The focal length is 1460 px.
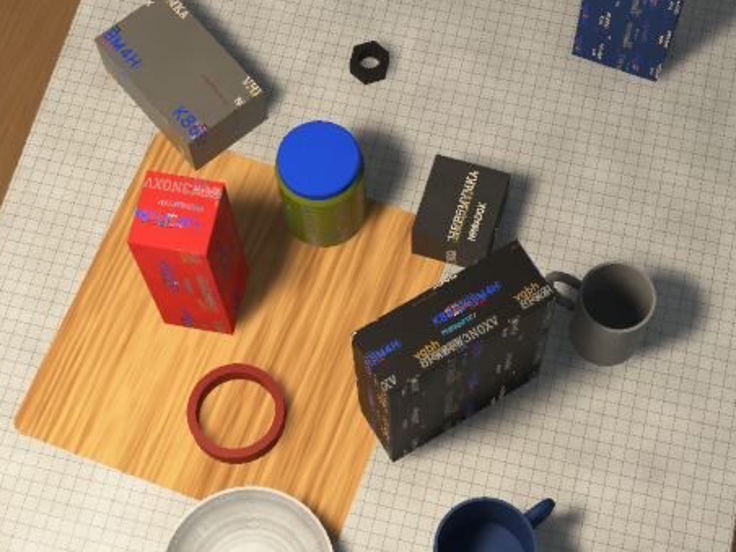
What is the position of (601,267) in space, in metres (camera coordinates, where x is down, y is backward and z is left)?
(-0.008, -1.367, -0.220)

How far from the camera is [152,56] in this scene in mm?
1502

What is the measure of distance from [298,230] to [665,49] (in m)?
0.418

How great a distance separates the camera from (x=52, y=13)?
2575 millimetres

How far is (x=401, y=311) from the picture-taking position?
122.3cm

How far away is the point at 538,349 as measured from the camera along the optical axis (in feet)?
4.390

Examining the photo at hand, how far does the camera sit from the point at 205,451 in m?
1.400

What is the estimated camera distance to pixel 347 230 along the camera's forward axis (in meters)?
1.458

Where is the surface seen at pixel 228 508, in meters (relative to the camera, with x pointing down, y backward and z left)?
(0.216, -1.366, 0.129)

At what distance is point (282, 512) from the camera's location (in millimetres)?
1363

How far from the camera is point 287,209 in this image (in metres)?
1.431
